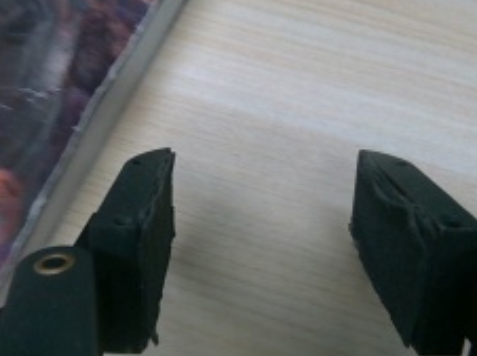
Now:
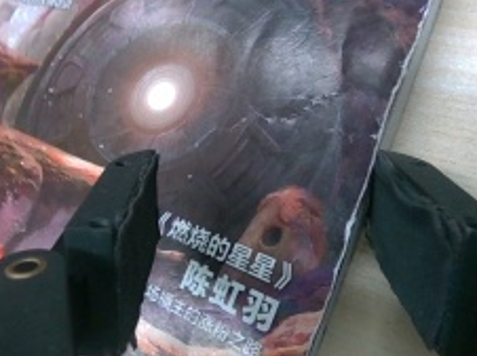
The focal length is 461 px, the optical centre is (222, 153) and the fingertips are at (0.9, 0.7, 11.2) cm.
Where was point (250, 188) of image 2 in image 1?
out of view
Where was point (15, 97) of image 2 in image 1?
out of view
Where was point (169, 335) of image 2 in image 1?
out of view
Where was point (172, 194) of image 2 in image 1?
out of view
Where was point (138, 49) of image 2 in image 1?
out of view
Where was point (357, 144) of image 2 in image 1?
[62, 134]
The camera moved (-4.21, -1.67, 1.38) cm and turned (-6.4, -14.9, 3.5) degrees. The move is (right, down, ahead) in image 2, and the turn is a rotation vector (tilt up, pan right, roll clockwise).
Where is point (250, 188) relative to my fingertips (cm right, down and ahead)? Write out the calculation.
Match in image 1: out of view, so can't triangulate
Estimated depth ≈ 11.7 cm
Right of the camera = (x - centre x) * depth / focal length = (250 - 222) * 11.7 / 461 = 0.7 cm
Down from the camera = (y - centre y) * depth / focal length = (188 - 153) * 11.7 / 461 = 0.9 cm
Offset = (right, down, depth) - fingertips = (0.7, 0.9, 11.7) - (0.9, 0.7, 11.2) = (-0.2, 0.2, 0.5) cm
Between the fingers? yes
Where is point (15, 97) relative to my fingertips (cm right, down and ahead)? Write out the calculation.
Match in image 1: out of view, so can't triangulate
Estimated depth ≈ 15.9 cm
Right of the camera = (x - centre x) * depth / focal length = (15 - 222) * 15.9 / 461 = -7.1 cm
Down from the camera = (y - centre y) * depth / focal length = (97 - 153) * 15.9 / 461 = -1.9 cm
Offset = (right, down, depth) - fingertips = (-7.1, -1.9, 15.9) - (0.9, 0.7, 11.2) = (-8.0, -2.6, 4.7) cm
Between the fingers? no
